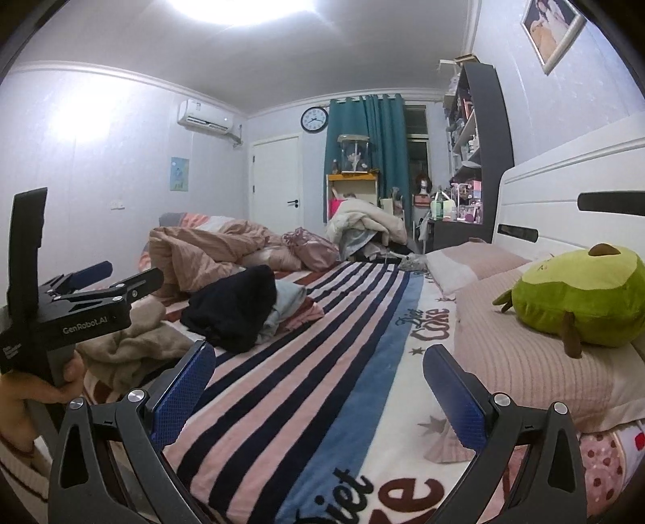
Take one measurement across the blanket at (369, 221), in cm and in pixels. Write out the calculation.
True size ≈ 64.6 cm
Edges: (329, 221), (403, 222)
Apparent size = √((403 - 329)² + (222 - 221)²) = 74 px
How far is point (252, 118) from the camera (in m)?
3.422
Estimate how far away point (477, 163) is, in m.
1.416
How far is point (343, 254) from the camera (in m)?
2.019
